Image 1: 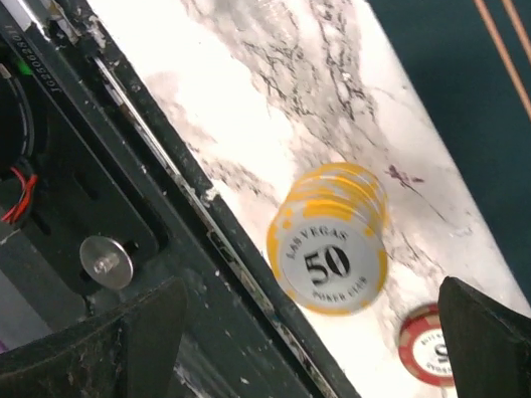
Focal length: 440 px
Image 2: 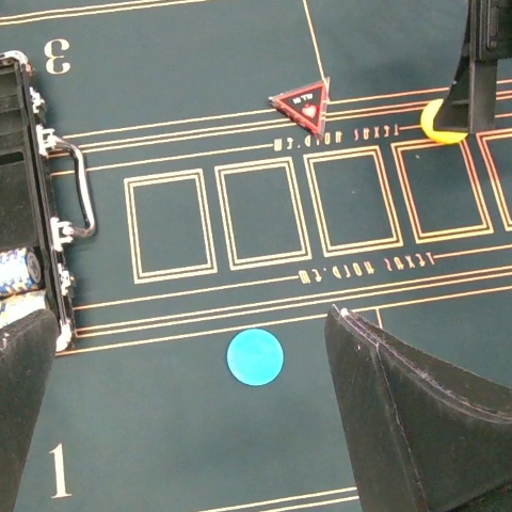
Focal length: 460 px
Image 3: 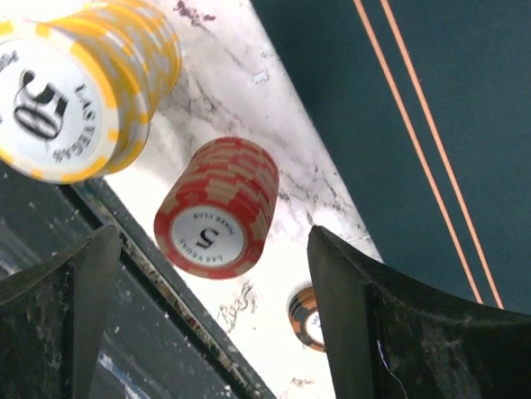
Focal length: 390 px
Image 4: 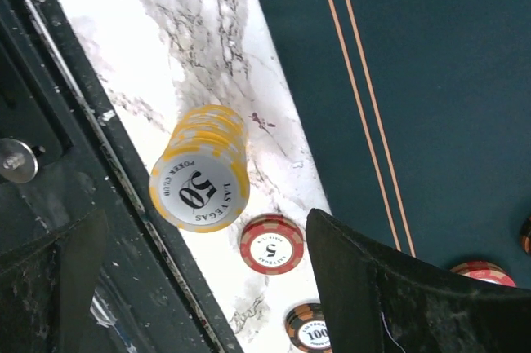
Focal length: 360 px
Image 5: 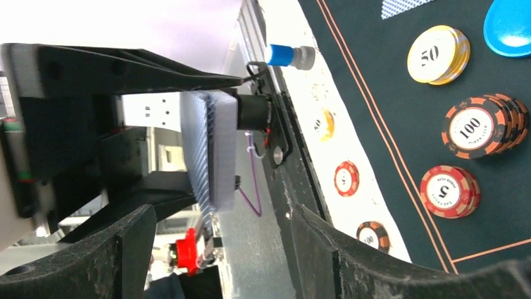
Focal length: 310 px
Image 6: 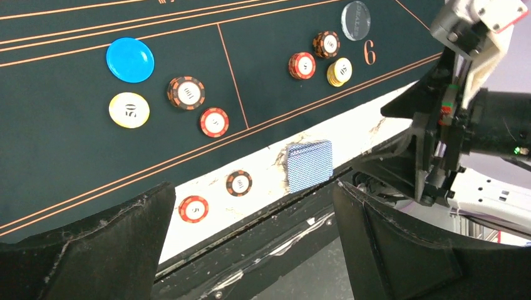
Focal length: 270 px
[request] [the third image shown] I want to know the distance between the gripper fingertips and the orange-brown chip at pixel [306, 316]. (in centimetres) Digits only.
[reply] 7.6
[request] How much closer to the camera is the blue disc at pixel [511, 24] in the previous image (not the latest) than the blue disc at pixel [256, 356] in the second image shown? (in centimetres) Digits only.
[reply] 22.9
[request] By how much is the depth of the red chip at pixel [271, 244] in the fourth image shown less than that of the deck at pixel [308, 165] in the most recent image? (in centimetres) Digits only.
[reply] 23.5
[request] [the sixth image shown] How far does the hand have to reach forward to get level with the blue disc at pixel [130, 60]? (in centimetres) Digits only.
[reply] 20.2
